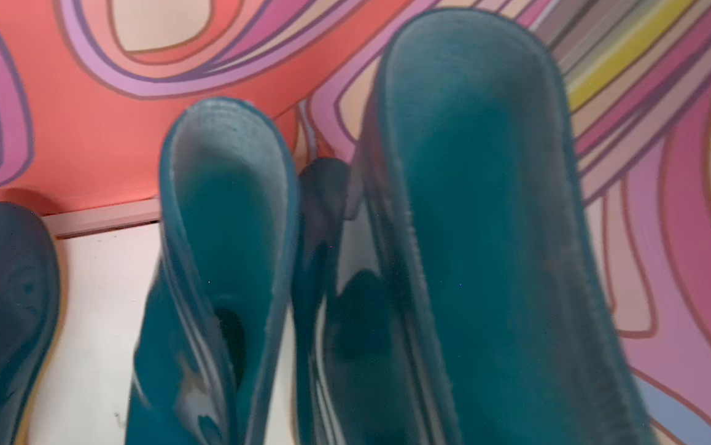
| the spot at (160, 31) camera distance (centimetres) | 23.1 |
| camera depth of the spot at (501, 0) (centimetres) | 29.8 |
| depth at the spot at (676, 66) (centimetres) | 28.9 |
